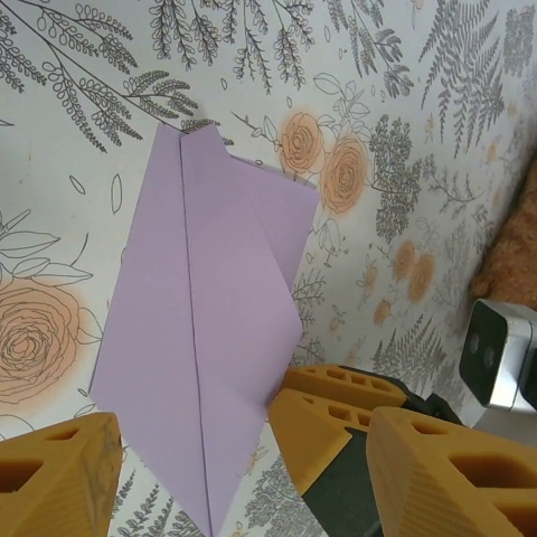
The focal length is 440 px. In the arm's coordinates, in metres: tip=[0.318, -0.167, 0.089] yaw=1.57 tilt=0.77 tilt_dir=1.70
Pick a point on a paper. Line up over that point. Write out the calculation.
Paper: at (203, 329)
Going straight down, the gripper lands at: (78, 315)
Error right in the image: about 0.053 m
Error up in the image: about -0.026 m
Image right, in the arm's axes = (cos(yaw), sin(yaw)) = (cos(1.57), sin(1.57)) = (0.001, 1.000)
Image up, in the arm's axes = (-sin(yaw), cos(yaw)) = (-1.000, 0.001)
Move = error right * image right + error up * image up = 0.053 * (0.001, 1.000) + (-0.026) * (-1.000, 0.001) = (0.026, 0.053) m
Target = tip + move = (0.318, -0.167) + (0.026, 0.053) = (0.344, -0.114) m
Distance to move = sqrt(0.026^2 + 0.053^2) = 0.059 m
Lined up before moving (within 0.02 m)? 0.059 >= 0.02, so no
